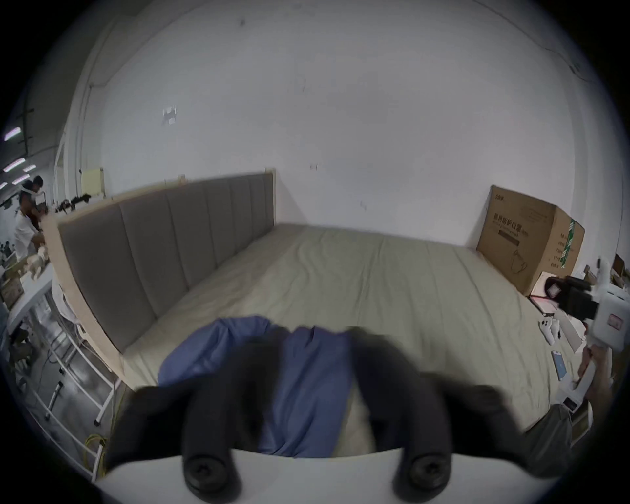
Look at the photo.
How far away does the surface at (169, 307) sit from the point where this was shot? Roughly is fine. Reply in plain English.
=> The surface at (169, 307) sits about 44 cm away.
Range to the surface at (355, 224)? Roughly is fine. Reply in plain English.
=> Its depth is about 119 cm.
Could you check which is nearer to the camera, the surface at (174, 283) or the surface at (206, 130)? Reply in plain English.
=> The surface at (174, 283) is closer to the camera.
Range to the surface at (283, 135)? Roughly is fine. Reply in plain English.
=> It's roughly 103 cm from the lens.
Depth of the surface at (378, 291) from the viewer? Roughly is fine. Reply in plain English.
=> 59 cm from the camera.
